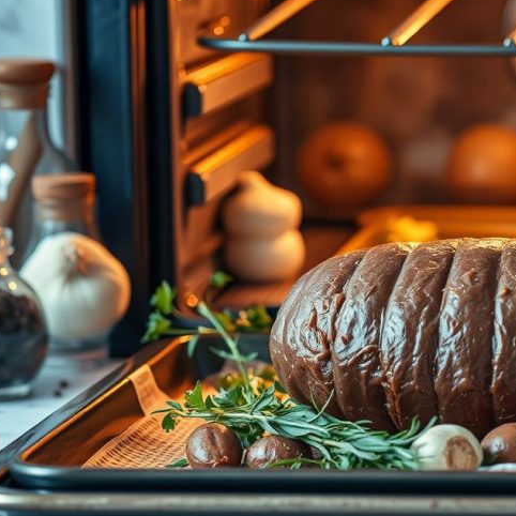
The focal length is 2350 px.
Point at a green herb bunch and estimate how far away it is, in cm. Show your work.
Position in the image: (272, 401)
Edge pixels: (147, 329), (416, 467)
Span in pixels = √((416 − 147)² + (467 − 329)²) = 302 px
Physical span ≈ 13.0 cm
Depth = focal length × physical span ÷ span in pixels = 2350 × 13.0 ÷ 302 = 101.2 cm
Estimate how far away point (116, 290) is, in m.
1.188
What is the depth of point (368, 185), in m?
1.542
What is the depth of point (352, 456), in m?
0.962
